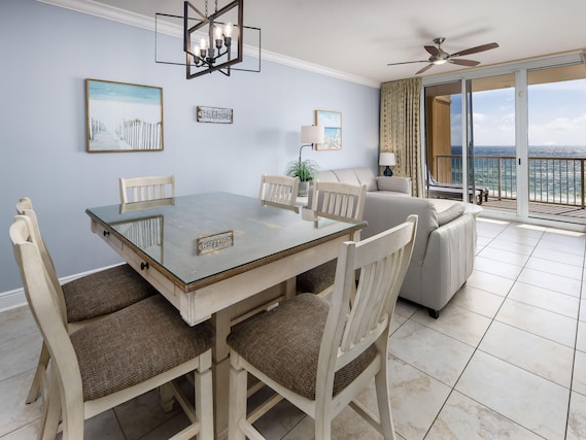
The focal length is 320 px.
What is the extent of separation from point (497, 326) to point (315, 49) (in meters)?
3.60

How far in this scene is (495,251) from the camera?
364 centimetres

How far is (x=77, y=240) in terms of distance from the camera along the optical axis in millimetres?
2769

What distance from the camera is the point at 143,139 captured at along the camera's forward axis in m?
3.01

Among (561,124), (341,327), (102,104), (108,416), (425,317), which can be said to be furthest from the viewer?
(561,124)

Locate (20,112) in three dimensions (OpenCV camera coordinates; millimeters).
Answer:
(-2057, -808, 2385)

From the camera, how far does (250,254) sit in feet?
3.71

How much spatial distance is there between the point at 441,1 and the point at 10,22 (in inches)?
134

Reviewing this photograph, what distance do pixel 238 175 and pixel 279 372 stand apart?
10.2 ft

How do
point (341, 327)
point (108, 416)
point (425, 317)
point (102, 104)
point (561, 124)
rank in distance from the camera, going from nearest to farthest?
point (341, 327), point (108, 416), point (425, 317), point (102, 104), point (561, 124)

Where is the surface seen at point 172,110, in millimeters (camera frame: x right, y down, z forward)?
(-1229, -1114, 3219)

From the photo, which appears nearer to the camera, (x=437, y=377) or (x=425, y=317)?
(x=437, y=377)

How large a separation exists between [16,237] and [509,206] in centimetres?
678

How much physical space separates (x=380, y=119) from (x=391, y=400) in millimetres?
5639

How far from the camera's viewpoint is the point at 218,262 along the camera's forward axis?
1.05m

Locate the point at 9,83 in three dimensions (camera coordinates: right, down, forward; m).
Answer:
(-2.09, -1.00, 2.33)

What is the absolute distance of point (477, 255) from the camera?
3564 millimetres

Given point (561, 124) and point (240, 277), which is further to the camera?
point (561, 124)

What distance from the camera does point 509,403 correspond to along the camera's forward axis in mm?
1498

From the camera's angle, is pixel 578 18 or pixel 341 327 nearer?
pixel 341 327

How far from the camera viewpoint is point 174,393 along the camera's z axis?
141 cm

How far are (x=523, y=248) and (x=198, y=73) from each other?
397 centimetres

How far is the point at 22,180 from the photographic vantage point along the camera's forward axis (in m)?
2.44
